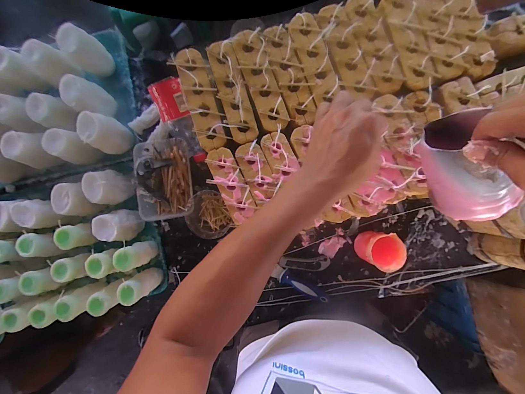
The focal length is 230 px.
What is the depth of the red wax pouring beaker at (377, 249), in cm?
51.6
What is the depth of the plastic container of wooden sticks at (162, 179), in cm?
52.7
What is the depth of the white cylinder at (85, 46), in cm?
53.8
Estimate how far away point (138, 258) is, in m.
0.543
